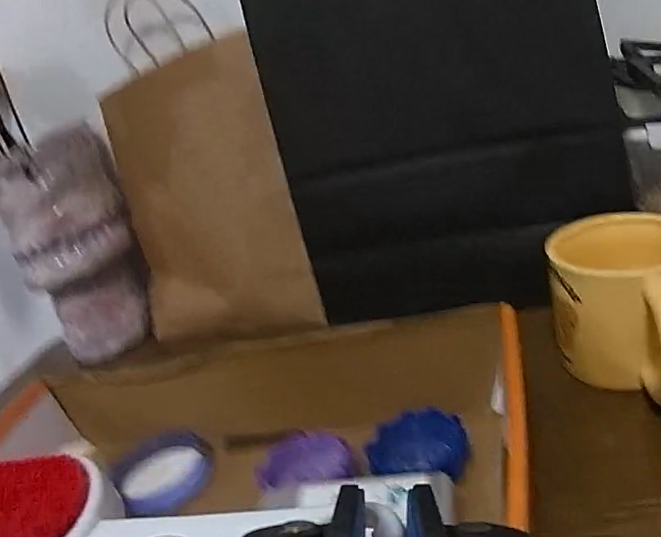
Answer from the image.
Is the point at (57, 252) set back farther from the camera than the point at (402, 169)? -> yes
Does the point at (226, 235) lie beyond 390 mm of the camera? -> yes
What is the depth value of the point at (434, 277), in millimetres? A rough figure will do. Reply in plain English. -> It's roughly 470 mm from the lens.
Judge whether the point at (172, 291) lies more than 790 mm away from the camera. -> no
